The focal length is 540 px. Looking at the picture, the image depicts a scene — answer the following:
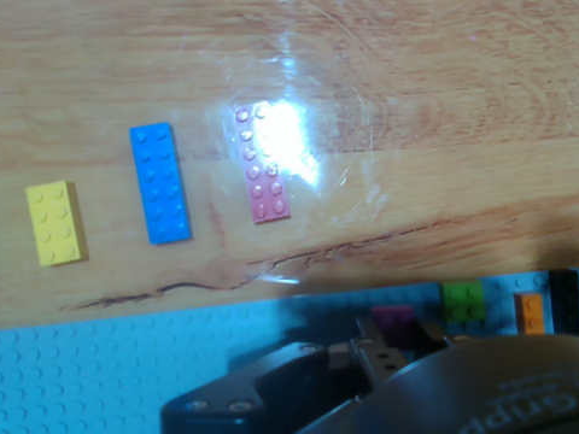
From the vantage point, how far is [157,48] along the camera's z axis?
9.24 inches

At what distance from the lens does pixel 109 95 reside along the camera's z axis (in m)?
0.235

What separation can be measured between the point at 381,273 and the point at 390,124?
0.212 ft

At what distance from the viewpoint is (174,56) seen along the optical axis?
235mm

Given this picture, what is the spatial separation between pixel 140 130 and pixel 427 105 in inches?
4.80

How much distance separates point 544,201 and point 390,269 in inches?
2.92

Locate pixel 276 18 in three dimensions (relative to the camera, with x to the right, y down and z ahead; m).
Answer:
(-0.005, -0.085, 0.235)

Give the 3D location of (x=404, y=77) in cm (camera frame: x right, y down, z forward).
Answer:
(5.0, -6.0, 23.5)

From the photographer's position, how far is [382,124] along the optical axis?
23.6 cm

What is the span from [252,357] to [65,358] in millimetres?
78

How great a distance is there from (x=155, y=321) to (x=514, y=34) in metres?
0.199

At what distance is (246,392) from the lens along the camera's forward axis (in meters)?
0.118

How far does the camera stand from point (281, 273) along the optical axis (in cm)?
23.6

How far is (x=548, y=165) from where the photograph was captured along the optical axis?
0.236 m

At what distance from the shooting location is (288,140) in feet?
0.772

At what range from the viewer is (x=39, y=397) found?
233 mm

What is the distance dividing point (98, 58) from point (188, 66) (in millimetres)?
38

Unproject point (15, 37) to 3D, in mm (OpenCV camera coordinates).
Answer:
(-115, -75, 234)
